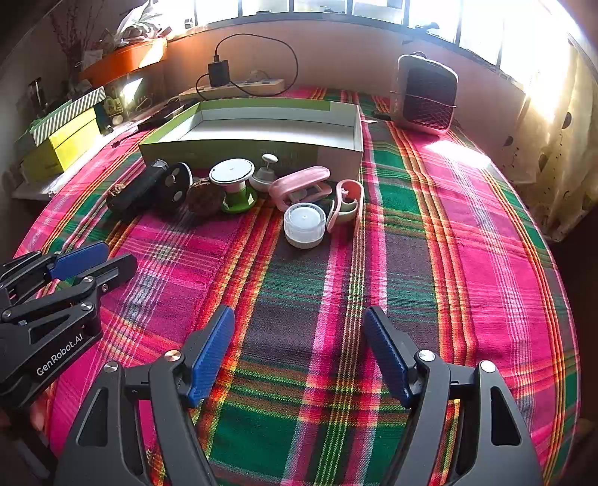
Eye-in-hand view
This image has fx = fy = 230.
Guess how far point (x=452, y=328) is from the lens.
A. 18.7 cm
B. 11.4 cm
B
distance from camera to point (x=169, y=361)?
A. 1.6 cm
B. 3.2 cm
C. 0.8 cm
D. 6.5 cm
D
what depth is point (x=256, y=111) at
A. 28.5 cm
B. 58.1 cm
A
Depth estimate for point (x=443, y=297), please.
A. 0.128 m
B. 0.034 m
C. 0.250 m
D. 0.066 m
A
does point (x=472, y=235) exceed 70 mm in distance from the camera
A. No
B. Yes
B
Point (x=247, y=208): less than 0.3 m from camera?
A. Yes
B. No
A
